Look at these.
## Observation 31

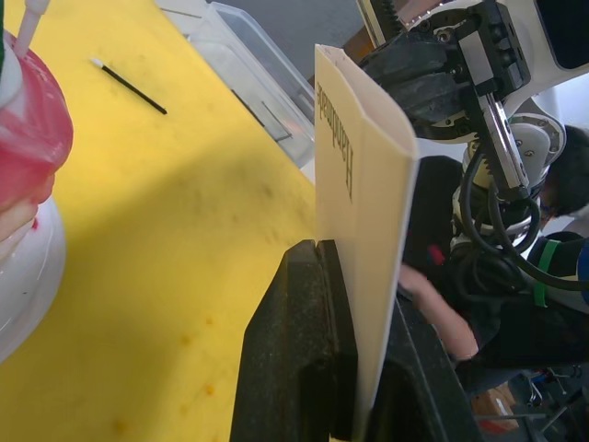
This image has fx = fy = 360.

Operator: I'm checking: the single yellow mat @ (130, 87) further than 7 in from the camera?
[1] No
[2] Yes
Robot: [2]
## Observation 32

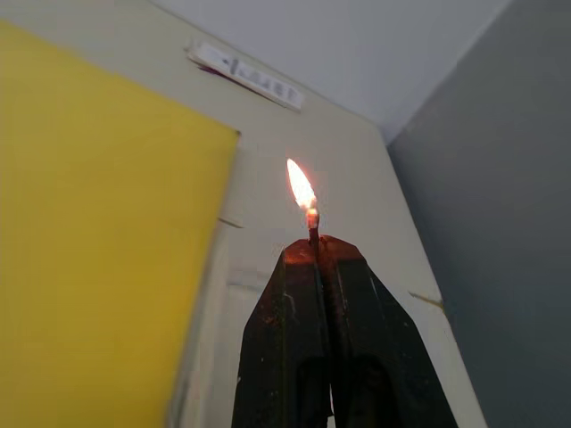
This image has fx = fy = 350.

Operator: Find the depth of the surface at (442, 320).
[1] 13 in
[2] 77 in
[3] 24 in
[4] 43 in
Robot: [1]
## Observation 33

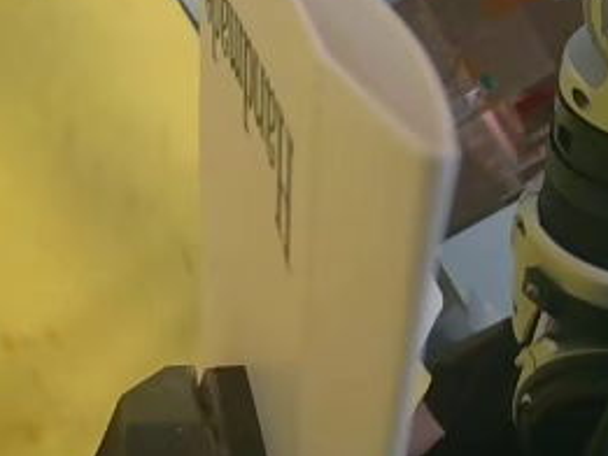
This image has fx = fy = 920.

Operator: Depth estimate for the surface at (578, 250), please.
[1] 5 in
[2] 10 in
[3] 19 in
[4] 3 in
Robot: [2]
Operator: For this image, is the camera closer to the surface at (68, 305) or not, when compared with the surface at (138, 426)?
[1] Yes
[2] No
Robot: [2]
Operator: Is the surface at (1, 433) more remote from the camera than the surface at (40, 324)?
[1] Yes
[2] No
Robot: [2]
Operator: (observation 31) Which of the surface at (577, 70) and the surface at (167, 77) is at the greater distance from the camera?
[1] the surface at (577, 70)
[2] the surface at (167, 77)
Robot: [2]
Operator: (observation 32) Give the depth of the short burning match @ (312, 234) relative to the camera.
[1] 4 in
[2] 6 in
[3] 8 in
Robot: [1]
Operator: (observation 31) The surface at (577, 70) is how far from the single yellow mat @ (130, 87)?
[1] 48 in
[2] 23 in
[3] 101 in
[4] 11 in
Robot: [4]
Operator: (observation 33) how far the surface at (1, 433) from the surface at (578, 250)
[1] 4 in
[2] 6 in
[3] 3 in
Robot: [2]
